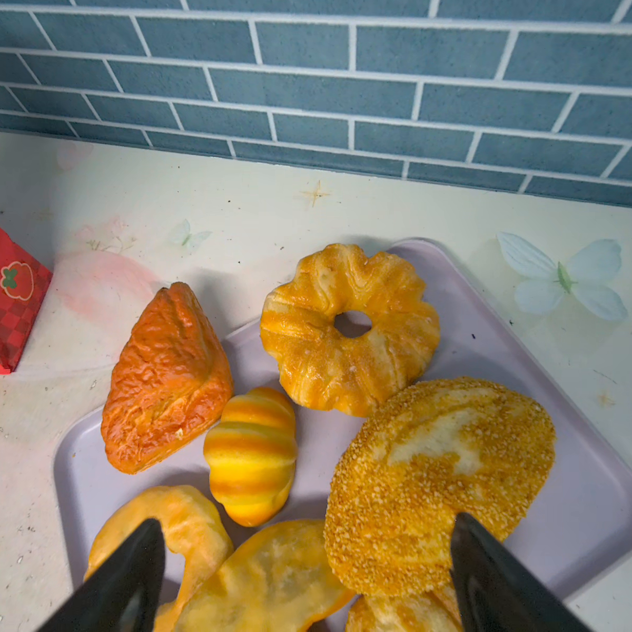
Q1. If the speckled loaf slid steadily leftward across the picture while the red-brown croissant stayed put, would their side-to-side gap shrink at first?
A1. yes

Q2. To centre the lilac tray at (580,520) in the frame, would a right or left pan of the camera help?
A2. right

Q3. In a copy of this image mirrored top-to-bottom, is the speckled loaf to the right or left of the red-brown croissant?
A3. right

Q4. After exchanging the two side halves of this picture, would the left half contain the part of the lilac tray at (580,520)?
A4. yes

